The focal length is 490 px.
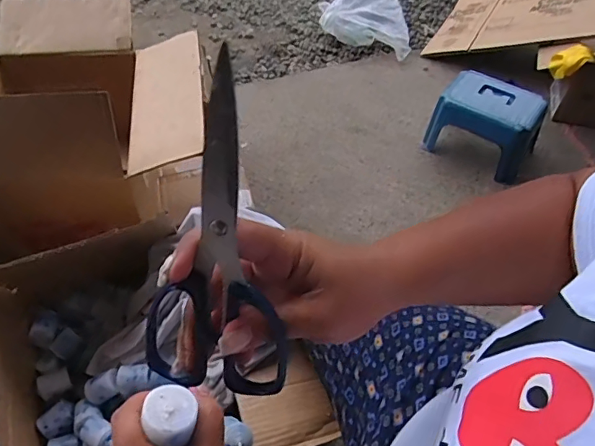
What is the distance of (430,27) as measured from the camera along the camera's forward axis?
75.14 inches

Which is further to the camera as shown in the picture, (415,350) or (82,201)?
(82,201)

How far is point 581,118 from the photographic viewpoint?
1536 millimetres

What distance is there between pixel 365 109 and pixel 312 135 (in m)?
0.217

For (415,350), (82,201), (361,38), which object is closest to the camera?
(415,350)

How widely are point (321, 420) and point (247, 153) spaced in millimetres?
978

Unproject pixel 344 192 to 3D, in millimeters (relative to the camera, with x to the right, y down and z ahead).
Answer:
(133, -87, 1394)

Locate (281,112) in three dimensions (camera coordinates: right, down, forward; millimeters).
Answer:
(-52, -364, 1611)

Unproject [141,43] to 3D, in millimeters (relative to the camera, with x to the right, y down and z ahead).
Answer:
(-606, -697, 1902)

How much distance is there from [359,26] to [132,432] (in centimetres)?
169.2

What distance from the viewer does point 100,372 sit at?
2.314 ft

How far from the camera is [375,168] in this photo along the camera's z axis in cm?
144.7

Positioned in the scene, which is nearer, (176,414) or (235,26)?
(176,414)

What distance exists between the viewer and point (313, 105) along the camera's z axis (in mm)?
1654

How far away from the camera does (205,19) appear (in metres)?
1.949

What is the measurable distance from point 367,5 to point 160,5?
843 millimetres

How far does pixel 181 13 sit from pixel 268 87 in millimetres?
585

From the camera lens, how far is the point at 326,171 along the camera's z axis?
1.454 m

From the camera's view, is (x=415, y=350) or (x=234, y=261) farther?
(x=415, y=350)

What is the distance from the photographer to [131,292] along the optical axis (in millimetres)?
759

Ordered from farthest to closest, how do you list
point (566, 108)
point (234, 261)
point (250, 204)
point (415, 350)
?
point (566, 108) > point (250, 204) > point (415, 350) > point (234, 261)

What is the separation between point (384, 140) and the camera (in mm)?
1561

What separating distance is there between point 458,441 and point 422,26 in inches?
74.99
